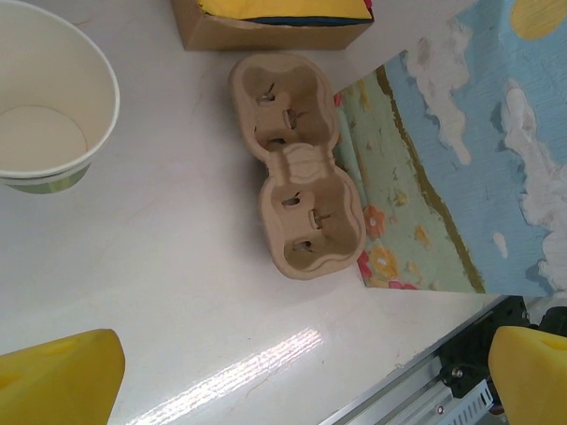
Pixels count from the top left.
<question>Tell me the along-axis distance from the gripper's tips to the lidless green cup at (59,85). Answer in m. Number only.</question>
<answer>0.179</answer>
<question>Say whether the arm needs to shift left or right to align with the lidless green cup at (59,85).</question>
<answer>left</answer>
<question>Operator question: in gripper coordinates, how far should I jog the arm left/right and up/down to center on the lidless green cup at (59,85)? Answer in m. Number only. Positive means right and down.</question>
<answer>-0.160, -0.043</answer>
